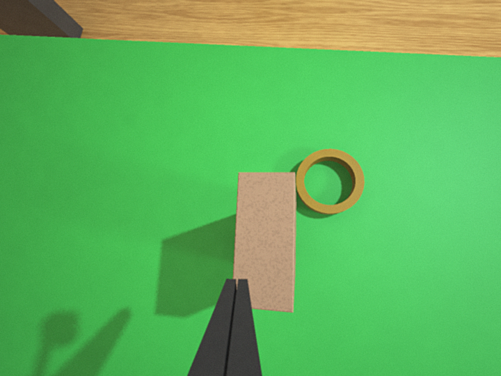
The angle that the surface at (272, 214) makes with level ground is 0°.
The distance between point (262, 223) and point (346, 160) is 24.3 cm.
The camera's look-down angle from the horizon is 76°.
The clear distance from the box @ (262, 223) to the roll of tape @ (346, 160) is 1.0 cm.
